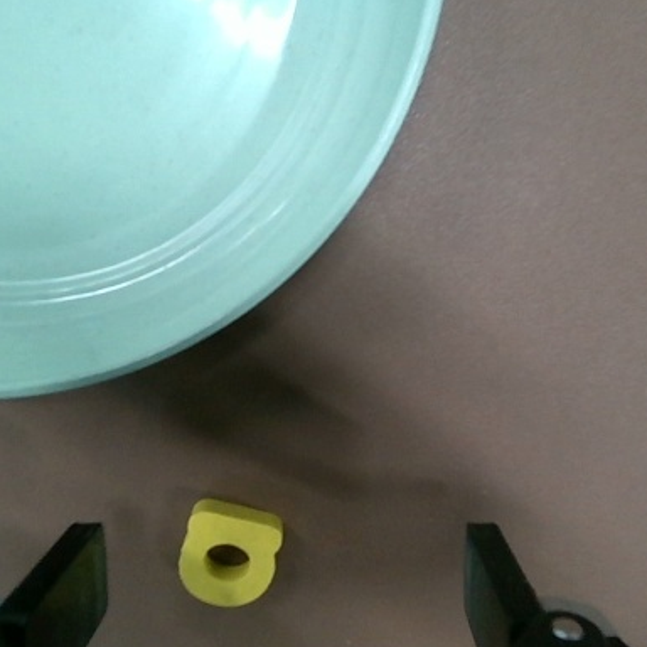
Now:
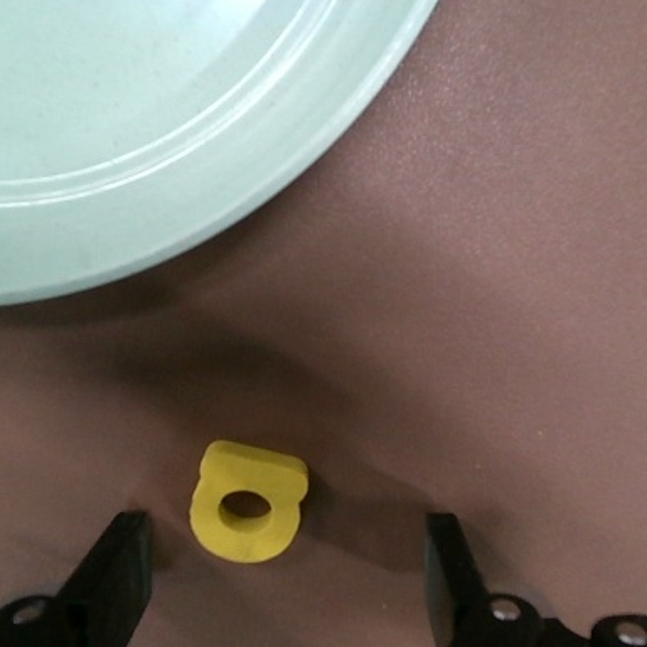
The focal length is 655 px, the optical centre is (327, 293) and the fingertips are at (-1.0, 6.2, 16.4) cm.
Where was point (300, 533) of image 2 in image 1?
[276, 580]
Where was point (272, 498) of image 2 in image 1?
[250, 551]
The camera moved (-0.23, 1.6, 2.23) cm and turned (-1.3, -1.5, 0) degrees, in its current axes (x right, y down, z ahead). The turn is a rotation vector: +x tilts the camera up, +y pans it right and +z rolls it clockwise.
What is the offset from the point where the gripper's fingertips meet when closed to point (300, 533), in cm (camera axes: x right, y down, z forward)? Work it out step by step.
In image 1: (276, 580)
Lens distortion: small
Corrected for the turn = (276, 580) rotated by (1.3, 1.5, 0) degrees = (294, 562)
Parallax in y = 562 − 533 = 29 px
Pixels from centre = 562 − 293 = 269 px
Depth = (focal length × move down − pixels from centre × move ahead) / parallax = (655 × 1.6 − 269 × 2.23) / 29 = (1048 − 599.87) / 29 = 448.13 / 29 = 15.5 cm
Right of the camera = (x − centre x) × depth / focal length = (300 − 327) × 15.5 / 655 = -0.6 cm
Down from the camera = (y − centre y) × depth / focal length = (533 − 293) × 15.5 / 655 = 5.7 cm
From the fingertips = (right, down, depth) − fingertips = (-0.6, 5.7, 15.5) − (-1.0, 6.2, 16.4) = (0.4, -0.5, -0.9) cm
Between the fingers? yes
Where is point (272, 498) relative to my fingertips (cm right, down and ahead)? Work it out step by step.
In image 1: (250, 551)
Lens distortion: small
Corrected for the turn = (250, 551) rotated by (1.3, 1.5, 0) degrees = (268, 533)
Parallax in y = 533 − 498 = 35 px
Pixels from centre = 533 − 293 = 240 px
Depth = (focal length × move down − pixels from centre × move ahead) / parallax = (655 × 1.6 − 240 × 2.23) / 35 = (1048 − 535.2) / 35 = 512.8 / 35 = 14.7 cm
Right of the camera = (x − centre x) × depth / focal length = (272 − 327) × 14.7 / 655 = -1.2 cm
Down from the camera = (y − centre y) × depth / focal length = (498 − 293) × 14.7 / 655 = 4.6 cm
From the fingertips = (right, down, depth) − fingertips = (-1.2, 4.6, 14.7) − (-1.0, 6.2, 16.4) = (-0.2, -1.6, -1.7) cm
Between the fingers? maybe
